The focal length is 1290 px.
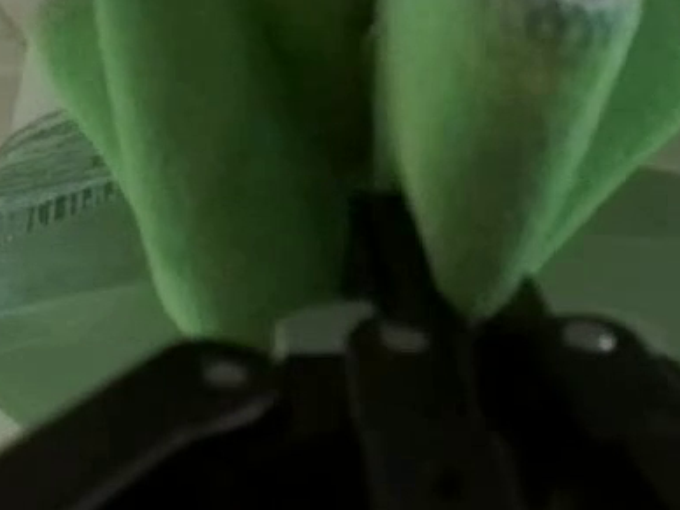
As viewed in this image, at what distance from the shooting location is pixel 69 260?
1.201ft

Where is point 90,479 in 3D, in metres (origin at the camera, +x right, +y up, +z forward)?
(-0.020, -0.018, 0.105)

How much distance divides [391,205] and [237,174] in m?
0.020

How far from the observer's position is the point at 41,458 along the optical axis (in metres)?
0.107

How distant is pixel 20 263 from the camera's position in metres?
0.372

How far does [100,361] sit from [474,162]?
0.858ft

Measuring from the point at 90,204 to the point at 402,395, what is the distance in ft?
0.867

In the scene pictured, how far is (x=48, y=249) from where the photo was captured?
36.9cm

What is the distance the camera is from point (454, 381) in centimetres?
12.3

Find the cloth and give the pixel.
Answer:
(226, 34)

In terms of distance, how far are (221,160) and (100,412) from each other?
0.163 feet

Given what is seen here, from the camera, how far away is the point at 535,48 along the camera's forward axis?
0.132 meters

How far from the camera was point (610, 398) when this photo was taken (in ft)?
0.398

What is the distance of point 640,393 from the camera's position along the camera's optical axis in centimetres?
12.3

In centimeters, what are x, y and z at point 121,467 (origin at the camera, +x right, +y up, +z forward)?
(-1.8, -1.7, 10.6)
